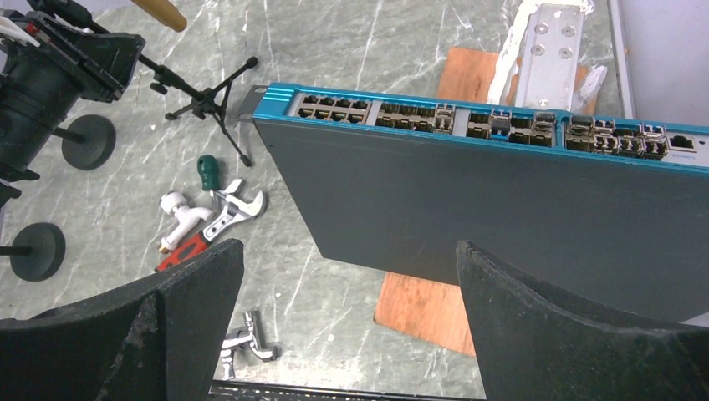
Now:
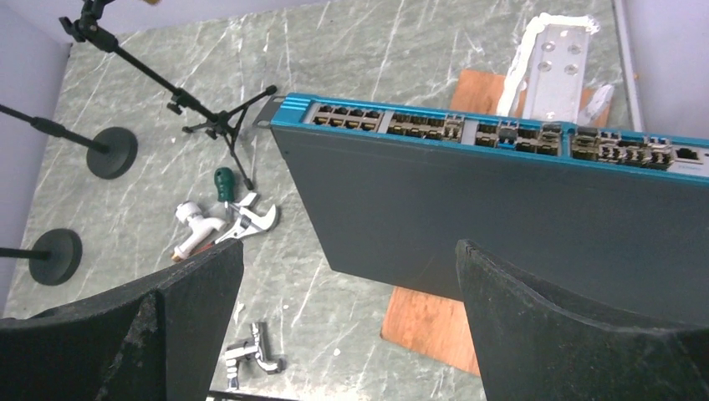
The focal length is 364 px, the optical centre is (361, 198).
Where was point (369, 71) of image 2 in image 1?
[355, 50]
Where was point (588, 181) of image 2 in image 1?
[582, 172]
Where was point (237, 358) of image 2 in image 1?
[232, 348]
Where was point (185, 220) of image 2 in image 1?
[170, 211]
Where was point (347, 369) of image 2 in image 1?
[342, 354]
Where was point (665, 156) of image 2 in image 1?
[659, 146]
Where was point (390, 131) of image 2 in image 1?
[379, 122]
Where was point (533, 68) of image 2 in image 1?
[525, 52]
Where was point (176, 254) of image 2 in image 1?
[164, 245]
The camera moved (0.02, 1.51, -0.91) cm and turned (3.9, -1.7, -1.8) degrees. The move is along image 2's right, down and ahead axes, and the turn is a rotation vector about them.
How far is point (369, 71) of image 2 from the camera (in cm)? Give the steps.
In image 1: (355, 50)
Lens distortion: small
Without the rotation = (355, 50) rotated by (-3.9, 1.7, 1.8) degrees = (370, 78)
Parallax in y = 78 − 71 = 7 px, too small to triangulate
Estimated depth ≈ 64.0 cm
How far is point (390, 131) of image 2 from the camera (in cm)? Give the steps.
In image 1: (379, 122)
Lens distortion: small
Without the rotation = (379, 122) rotated by (-3.9, 1.7, 1.8) degrees = (392, 148)
Parallax in y = 148 − 131 = 17 px
Pixels from centre = 148 − 198 = -50 px
Depth = (focal length × move down − pixels from centre × move ahead) / parallax = (364 × 1.51 − (-50) × (-0.91)) / 17 = (549.64 − 45.5) / 17 = 504.14 / 17 = 29.7 cm
